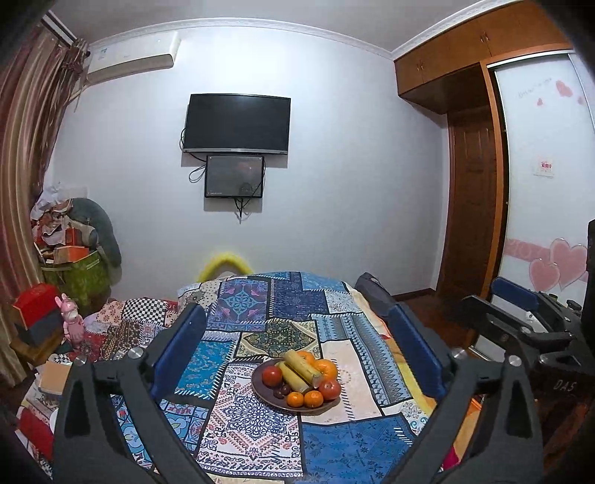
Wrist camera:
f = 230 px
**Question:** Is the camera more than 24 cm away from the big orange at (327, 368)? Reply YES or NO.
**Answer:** YES

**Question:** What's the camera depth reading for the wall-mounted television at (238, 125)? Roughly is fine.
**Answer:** Estimated at 137 cm.

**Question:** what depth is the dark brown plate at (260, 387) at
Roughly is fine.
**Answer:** Close to 41 cm.

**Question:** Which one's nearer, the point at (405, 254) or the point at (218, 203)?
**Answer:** The point at (218, 203) is closer.

